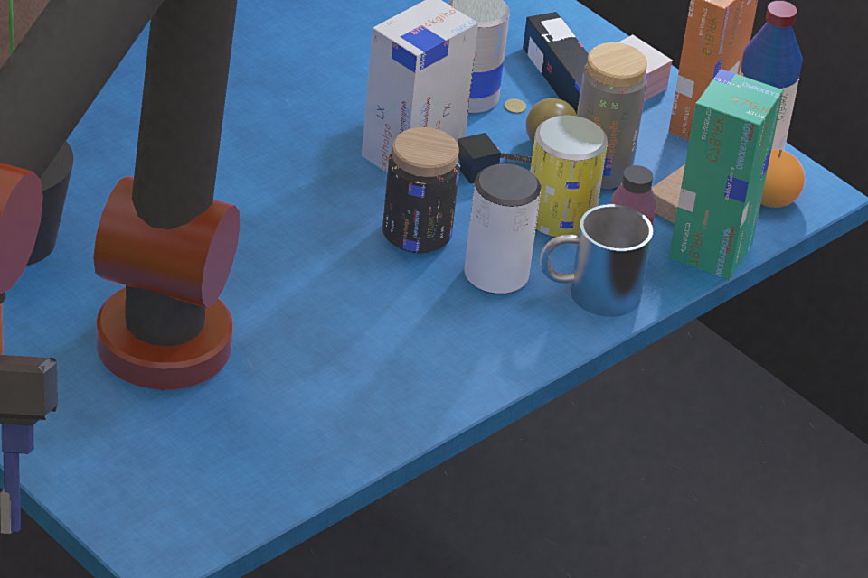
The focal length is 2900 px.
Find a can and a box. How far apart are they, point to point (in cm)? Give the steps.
Can: pixel (567, 172), depth ≈ 294.0 cm
Box: pixel (725, 173), depth ≈ 289.6 cm
Difference across the image ≈ 15.6 cm
Depth difference = 294.0 - 289.6 = 4.4 cm
Distance = √(difference across the image² + depth difference²) = √(15.6² + 4.4²) = 16.2 cm
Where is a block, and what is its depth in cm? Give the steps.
Pixel: (476, 154)
Edge pixels: (460, 165), (491, 141)
Apparent size = √((491 - 460)² + (165 - 141)²) = 39 px
Actual size ≈ 4.1 cm
Distance = focal length · actual size / apparent size = 2900 · 4.1 / 39 = 304.9 cm
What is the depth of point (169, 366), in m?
2.752
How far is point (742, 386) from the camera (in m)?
3.772
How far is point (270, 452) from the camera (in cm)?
272.2
